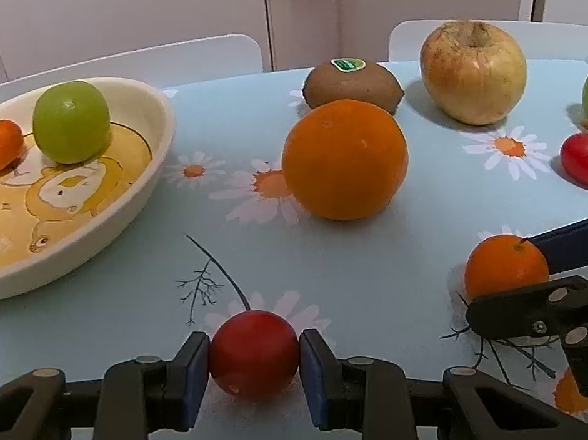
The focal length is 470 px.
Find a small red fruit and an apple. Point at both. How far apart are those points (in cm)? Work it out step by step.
Small red fruit: pixel (255, 353), depth ≈ 14.3 cm
Apple: pixel (472, 72), depth ≈ 24.6 cm
Gap across the image ≈ 18.8 cm
Depth gap = 24.6 - 14.3 = 10.3 cm
Distance = sqrt(gap across the image^2 + depth gap^2) = sqrt(18.8^2 + 10.3^2) = 21.4 cm
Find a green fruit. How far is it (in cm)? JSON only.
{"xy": [71, 122], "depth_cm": 26.1}
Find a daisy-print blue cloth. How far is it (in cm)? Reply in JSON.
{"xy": [149, 253], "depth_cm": 22.7}
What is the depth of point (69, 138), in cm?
26.3
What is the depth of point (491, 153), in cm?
26.0
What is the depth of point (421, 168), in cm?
25.4
